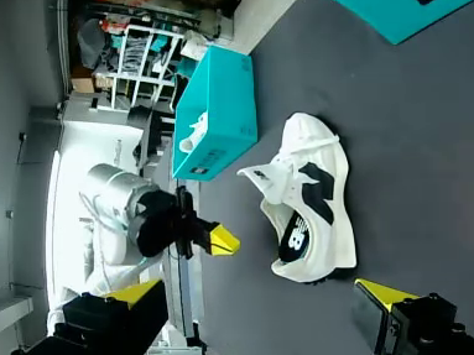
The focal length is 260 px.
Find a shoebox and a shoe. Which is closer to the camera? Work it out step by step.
Shoebox: at (220, 89), depth ≈ 63.5 cm
Shoe: at (303, 182), depth ≈ 38.1 cm
Comparison: 38.1 < 63.5
Closer to the camera: shoe
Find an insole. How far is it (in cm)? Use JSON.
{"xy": [295, 243], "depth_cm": 38.7}
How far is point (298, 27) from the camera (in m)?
0.53
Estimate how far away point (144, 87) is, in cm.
425.6
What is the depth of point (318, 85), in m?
0.47
